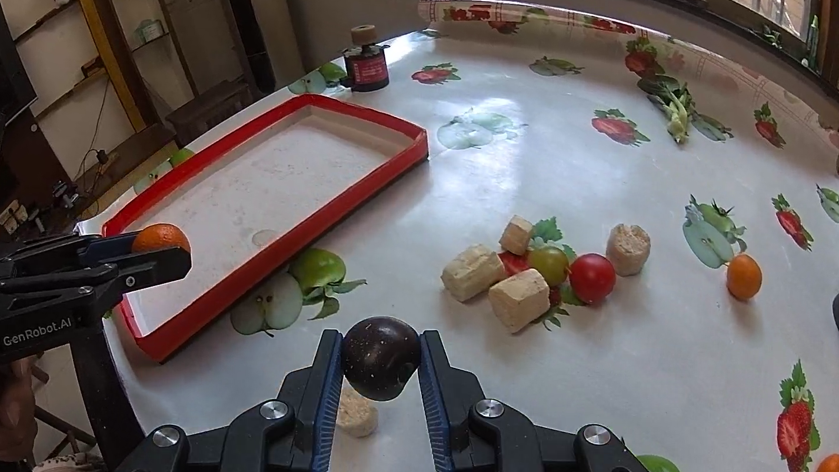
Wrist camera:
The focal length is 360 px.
**In a depth visualization where nearer surfaces are drawn brighter, which would appear darker, the dark plum or the beige chunk?
A. the dark plum
B. the beige chunk**
B

**If the picture were mirrored vertically, on which side of the green tomato at pixel (549, 265) would the beige chunk show up, right or left?
A. right
B. left**
B

**If the dark plum stays put and the red tomato at pixel (592, 276) is nudged so they touch, which way is the red tomato at pixel (592, 276) nudged, right or left, as the camera sees it?
A. right
B. left**
B

**If the camera faces along -z, as in OpenGL, which would have the larger z coordinate, the beige chunk or the dark plum?
A. the dark plum
B. the beige chunk**
A

**If the wrist camera were rolled a full turn about its viewing axis before the shot, which side of the dark plum would the red tomato at pixel (592, 276) appear on, left or right?
A. left
B. right**
B

**If I'm looking into the lens and want the beige chunk moved next to the green tomato at pixel (549, 265), do I move it to my right or left?
A. left
B. right**
A

